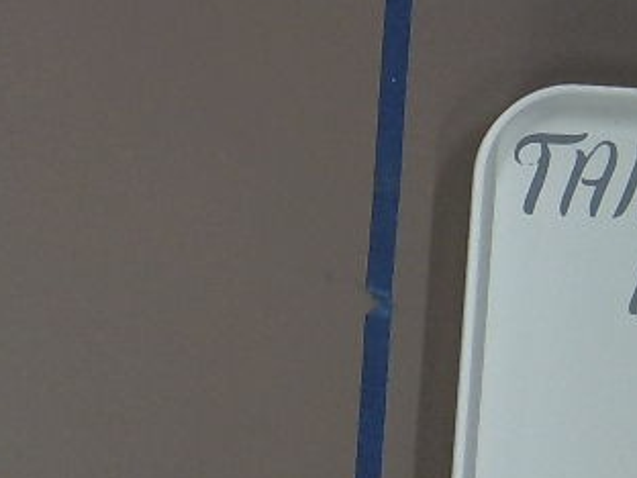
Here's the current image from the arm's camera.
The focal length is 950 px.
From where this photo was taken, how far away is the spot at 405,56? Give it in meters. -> 0.359 meters.
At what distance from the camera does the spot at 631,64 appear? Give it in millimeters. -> 370 millimeters.
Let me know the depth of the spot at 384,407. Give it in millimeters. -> 369 millimeters.
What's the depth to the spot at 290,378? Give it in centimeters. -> 36.4 centimeters.
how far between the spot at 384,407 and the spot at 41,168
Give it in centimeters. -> 15.9 centimeters.
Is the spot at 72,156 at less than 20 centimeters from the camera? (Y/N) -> N.
